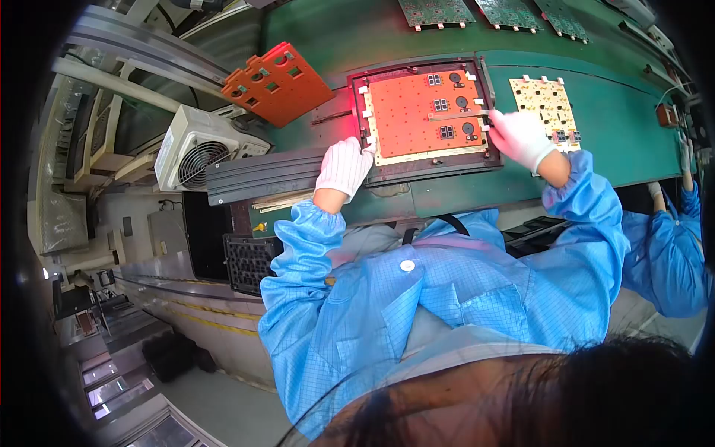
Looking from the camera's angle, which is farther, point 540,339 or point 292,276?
point 292,276

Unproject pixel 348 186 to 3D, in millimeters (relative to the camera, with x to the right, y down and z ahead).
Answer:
(-33, -47, 352)

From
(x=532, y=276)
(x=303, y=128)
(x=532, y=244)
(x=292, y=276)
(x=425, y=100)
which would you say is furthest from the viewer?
(x=532, y=244)

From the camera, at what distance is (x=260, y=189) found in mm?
378

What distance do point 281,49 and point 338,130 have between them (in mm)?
221

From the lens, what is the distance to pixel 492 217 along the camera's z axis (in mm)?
544

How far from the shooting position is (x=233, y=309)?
70.13 inches

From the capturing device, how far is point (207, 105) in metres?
0.380

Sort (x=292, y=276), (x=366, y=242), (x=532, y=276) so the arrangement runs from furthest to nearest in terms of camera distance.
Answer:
1. (x=366, y=242)
2. (x=292, y=276)
3. (x=532, y=276)

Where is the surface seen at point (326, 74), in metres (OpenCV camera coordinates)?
(-0.104, -0.343, 0.469)

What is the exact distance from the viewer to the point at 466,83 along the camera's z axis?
0.351 meters

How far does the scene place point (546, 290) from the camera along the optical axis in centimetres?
18.9

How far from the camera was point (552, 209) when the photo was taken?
0.267m

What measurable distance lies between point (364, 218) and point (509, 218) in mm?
988

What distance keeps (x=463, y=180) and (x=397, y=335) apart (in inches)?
12.41

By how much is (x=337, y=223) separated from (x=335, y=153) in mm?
112

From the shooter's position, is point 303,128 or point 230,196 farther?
point 303,128

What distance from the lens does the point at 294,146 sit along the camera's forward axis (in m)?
0.497

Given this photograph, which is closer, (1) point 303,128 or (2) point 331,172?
(2) point 331,172

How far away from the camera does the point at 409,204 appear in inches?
17.38

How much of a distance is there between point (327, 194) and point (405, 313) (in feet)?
0.693

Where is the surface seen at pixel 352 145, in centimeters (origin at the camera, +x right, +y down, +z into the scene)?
(-2.8, -11.4, 35.8)

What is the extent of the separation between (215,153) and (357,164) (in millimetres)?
279
